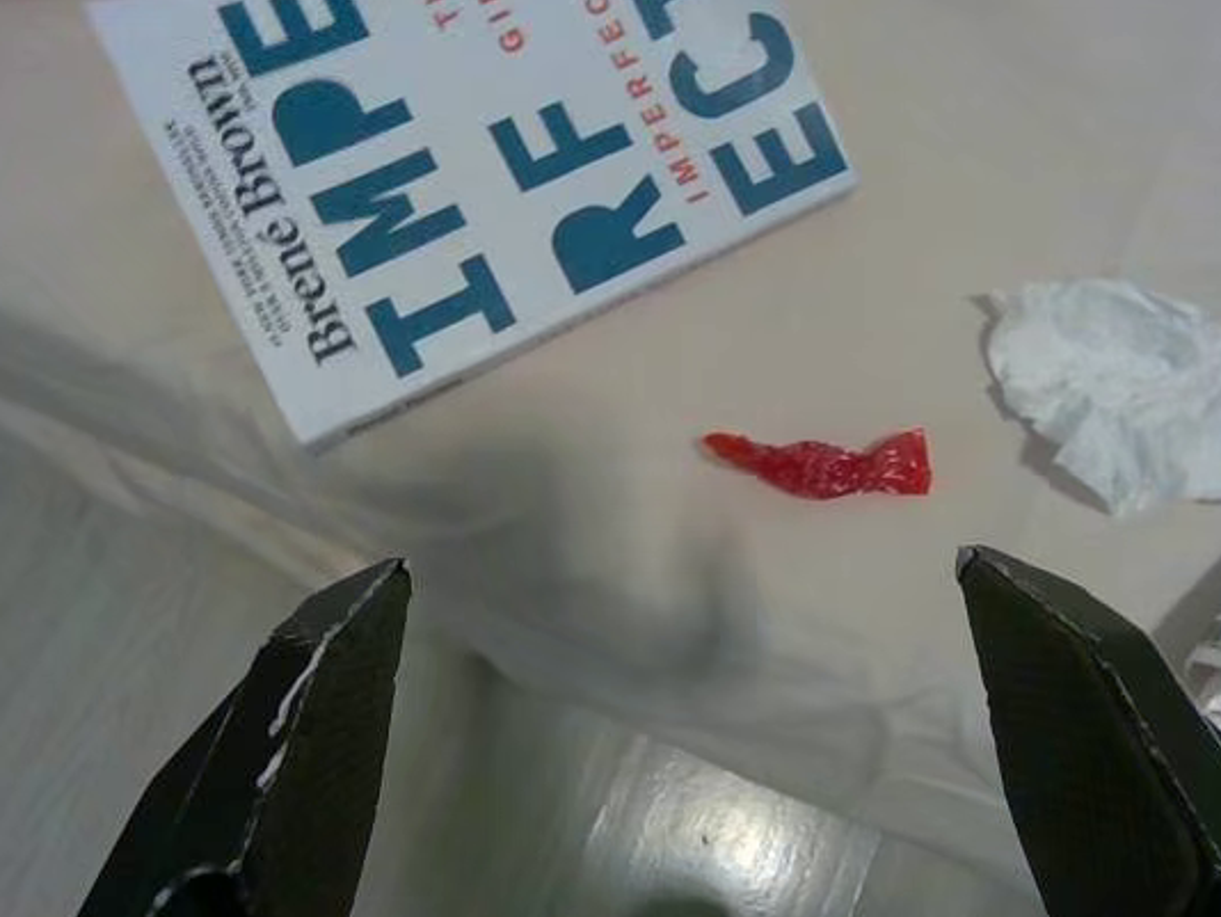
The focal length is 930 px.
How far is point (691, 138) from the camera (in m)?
0.285
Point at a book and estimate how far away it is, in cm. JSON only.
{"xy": [479, 142], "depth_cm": 28.1}
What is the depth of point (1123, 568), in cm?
25.6
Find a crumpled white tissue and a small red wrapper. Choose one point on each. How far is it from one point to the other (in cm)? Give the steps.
Crumpled white tissue: pixel (1153, 387), depth ≈ 26.7 cm
Small red wrapper: pixel (822, 463), depth ≈ 26.4 cm
Difference across the image ≈ 9.9 cm
Depth difference = 26.7 − 26.4 = 0.3 cm
Distance = √(difference across the image² + depth difference²) = √(9.9² + 0.3²) = 9.9 cm
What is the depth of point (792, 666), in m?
0.272
